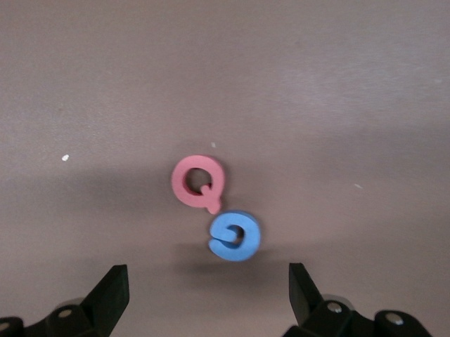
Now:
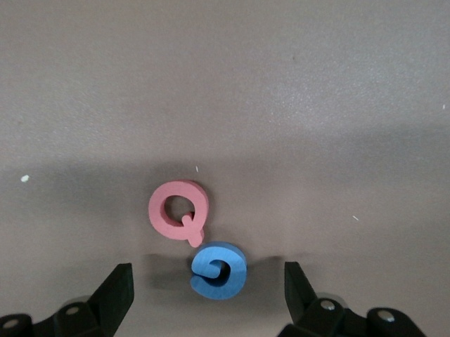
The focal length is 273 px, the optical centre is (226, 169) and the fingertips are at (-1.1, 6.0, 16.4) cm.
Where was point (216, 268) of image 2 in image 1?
[232, 232]
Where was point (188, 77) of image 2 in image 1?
[203, 64]
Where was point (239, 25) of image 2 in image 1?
[247, 15]
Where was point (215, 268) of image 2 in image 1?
[232, 233]
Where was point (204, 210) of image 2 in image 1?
[221, 181]
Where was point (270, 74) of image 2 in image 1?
[276, 57]
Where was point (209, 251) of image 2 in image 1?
[226, 217]
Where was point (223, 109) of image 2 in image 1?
[236, 91]
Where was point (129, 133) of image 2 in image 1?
[154, 115]
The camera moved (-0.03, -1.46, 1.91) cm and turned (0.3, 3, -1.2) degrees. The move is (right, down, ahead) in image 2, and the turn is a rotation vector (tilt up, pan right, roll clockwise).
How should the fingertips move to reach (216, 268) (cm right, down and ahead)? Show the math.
Same point in image 1: (232, 232)
Lens distortion: small
Without the rotation = (232, 232) rotated by (-0.3, -3, 1.2) degrees = (216, 233)
Disparity in y = 233 - 268 = -35 px
Pixels from centre = 233 - 169 = 64 px
Depth = (focal length · move down - pixels from centre · move ahead) / disparity = (273 · (-1.46) - 64 · 1.91) / (-35) = (-398.58 - 122.24) / (-35) = -520.82 / (-35) = 14.9 cm
Right of the camera = (x - centre x) · depth / focal length = (216 - 226) · 14.9 / 273 = -0.5 cm
Down from the camera = (y - centre y) · depth / focal length = (268 - 169) · 14.9 / 273 = 5.4 cm
Offset = (right, down, depth) - fingertips = (-0.5, 5.4, 14.9) - (-1.1, 6.0, 16.4) = (0.6, -0.6, -1.5) cm
Would the fingertips close on that exact spot? yes
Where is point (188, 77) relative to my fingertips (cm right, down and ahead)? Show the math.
Same point in image 1: (203, 64)
Lens distortion: small
Without the rotation = (203, 64) rotated by (-0.3, -3, 1.2) degrees = (191, 64)
Disparity in y = 64 - 77 = -13 px
Pixels from centre = 64 - 169 = -105 px
Depth = (focal length · move down - pixels from centre · move ahead) / disparity = (273 · (-1.46) - (-105) · 1.91) / (-13) = (-398.58 - (-200.55)) / (-13) = -198.03 / (-13) = 15.2 cm
Right of the camera = (x - centre x) · depth / focal length = (188 - 226) · 15.2 / 273 = -2.1 cm
Down from the camera = (y - centre y) · depth / focal length = (77 - 169) · 15.2 / 273 = -5.1 cm
Offset = (right, down, depth) - fingertips = (-2.1, -5.1, 15.2) - (-1.1, 6.0, 16.4) = (-1.0, -11.1, -1.2) cm
Would the fingertips close on that exact spot? no
